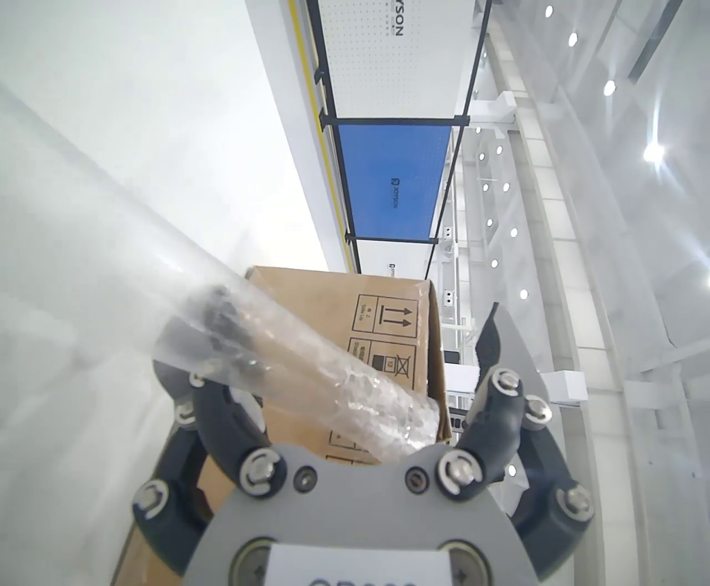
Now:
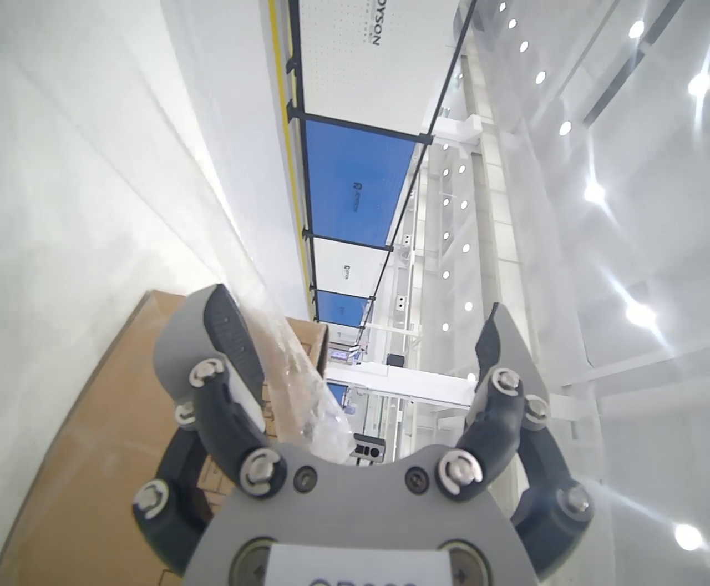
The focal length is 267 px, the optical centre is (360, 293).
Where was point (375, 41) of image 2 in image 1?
[398, 32]
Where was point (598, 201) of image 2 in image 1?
[659, 162]
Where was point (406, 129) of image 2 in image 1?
[440, 114]
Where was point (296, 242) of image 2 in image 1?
[341, 246]
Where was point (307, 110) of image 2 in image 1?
[339, 115]
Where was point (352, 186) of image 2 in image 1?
[390, 182]
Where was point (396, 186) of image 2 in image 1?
[435, 175]
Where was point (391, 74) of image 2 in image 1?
[418, 62]
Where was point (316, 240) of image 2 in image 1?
[359, 242]
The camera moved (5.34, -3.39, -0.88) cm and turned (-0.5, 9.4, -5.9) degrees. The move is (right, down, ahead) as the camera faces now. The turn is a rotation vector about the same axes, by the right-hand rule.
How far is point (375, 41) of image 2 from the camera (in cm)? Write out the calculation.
Same point in image 1: (398, 32)
Lens distortion: too large to triangulate
Estimated depth ~ 159.6 cm
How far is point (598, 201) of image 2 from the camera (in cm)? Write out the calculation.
Same point in image 1: (659, 162)
Lens distortion: too large to triangulate
Estimated depth ~ 479.1 cm
